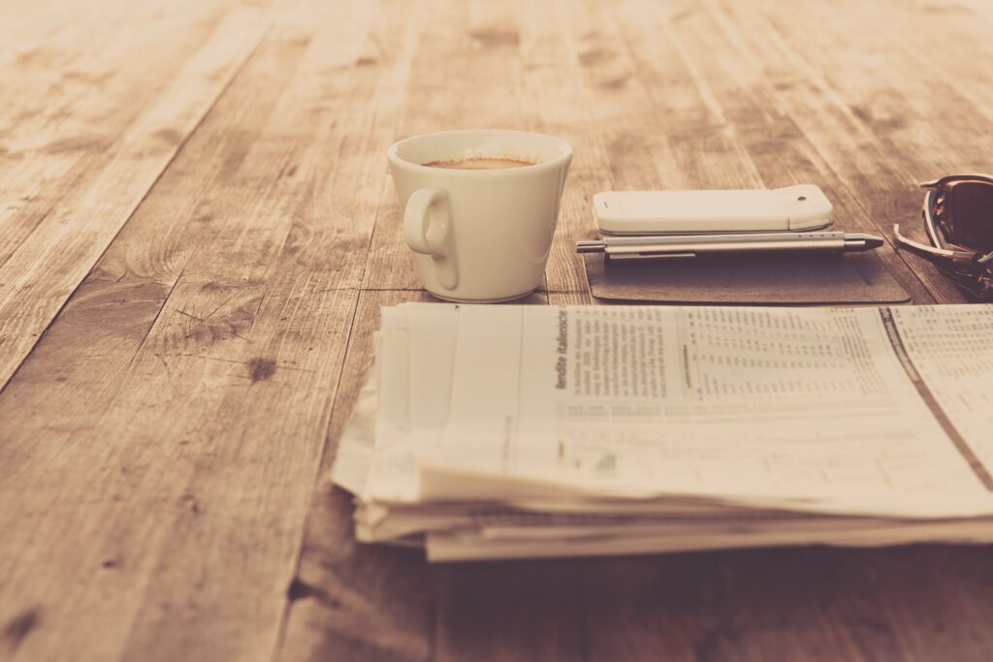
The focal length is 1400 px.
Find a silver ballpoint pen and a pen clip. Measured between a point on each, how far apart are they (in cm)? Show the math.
Silver ballpoint pen: pixel (731, 244), depth ≈ 64.4 cm
Pen clip: pixel (649, 256), depth ≈ 64.6 cm
Difference in the image plane ≈ 3.8 cm
Depth difference = 64.6 - 64.4 = 0.2 cm
Straight-line distance = √(difference in the image plane² + depth difference²) = √(3.8² + 0.2²) = 3.8 cm
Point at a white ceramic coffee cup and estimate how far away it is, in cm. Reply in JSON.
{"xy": [480, 210], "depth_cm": 60.0}
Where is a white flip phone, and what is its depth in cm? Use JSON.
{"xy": [712, 211], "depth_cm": 67.2}
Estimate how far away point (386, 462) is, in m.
0.479
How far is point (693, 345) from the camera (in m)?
0.544
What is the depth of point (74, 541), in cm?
48.2
